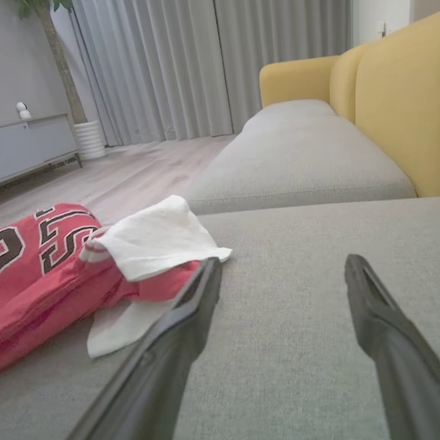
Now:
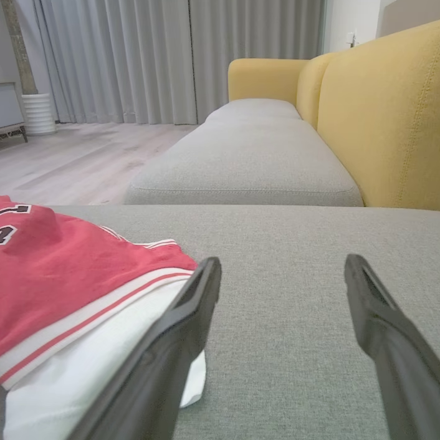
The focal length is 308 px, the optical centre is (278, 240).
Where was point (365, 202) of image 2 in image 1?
[418, 193]
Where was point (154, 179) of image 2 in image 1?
[205, 189]
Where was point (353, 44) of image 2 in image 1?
[384, 33]
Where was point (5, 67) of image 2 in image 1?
[57, 101]
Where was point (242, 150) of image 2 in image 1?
[285, 153]
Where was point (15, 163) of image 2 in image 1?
[74, 188]
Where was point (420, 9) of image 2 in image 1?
out of view
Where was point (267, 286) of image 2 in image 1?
[337, 285]
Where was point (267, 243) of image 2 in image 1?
[329, 242]
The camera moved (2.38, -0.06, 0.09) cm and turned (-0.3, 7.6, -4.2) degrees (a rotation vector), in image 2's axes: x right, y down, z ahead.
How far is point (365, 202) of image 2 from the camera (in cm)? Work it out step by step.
In image 1: (418, 193)
Lens distortion: small
Corrected for the turn = (418, 193) rotated by (0.3, -7.6, 4.2) degrees = (374, 202)
Parallax in x = 374 - 365 = 9 px, too small to triangulate
Estimated depth ≈ 75.7 cm
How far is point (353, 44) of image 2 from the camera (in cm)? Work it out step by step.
In image 1: (384, 33)
Lens distortion: too large to triangulate
Estimated depth ≈ 209.5 cm
